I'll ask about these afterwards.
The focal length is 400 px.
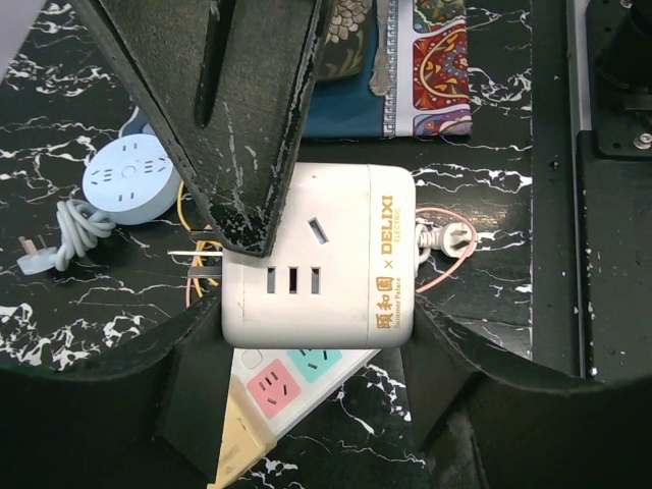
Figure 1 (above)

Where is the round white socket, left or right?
Left.
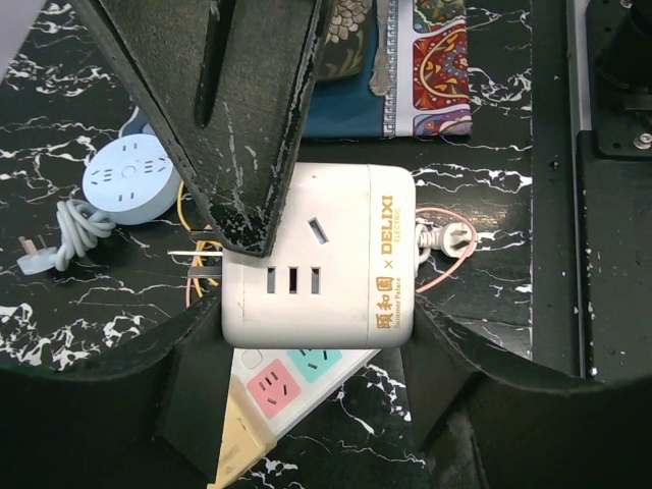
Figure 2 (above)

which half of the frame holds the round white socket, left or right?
Left.
